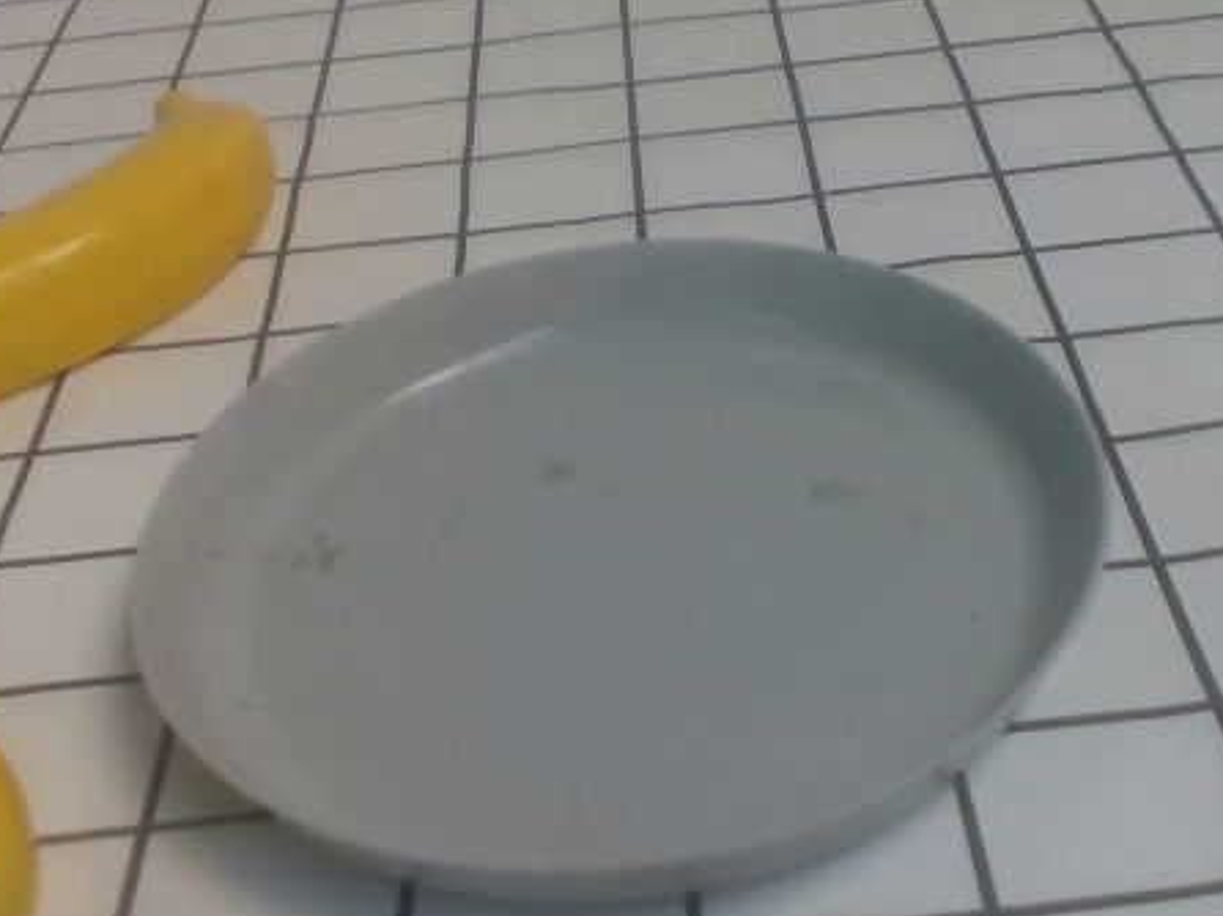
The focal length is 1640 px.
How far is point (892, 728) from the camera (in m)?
0.293
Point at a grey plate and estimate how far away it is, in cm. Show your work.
Position in the image: (612, 547)
Endpoints: (133, 595), (1102, 546)
Span in pixels = sqrt((1102 - 133)^2 + (595 - 546)^2) = 970 px
True span ≈ 18.1 cm
Depth = focal length * true span / span in pixels = 1640 * 18.1 / 970 = 30.6 cm
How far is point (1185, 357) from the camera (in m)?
0.372
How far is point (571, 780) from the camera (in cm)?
28.9
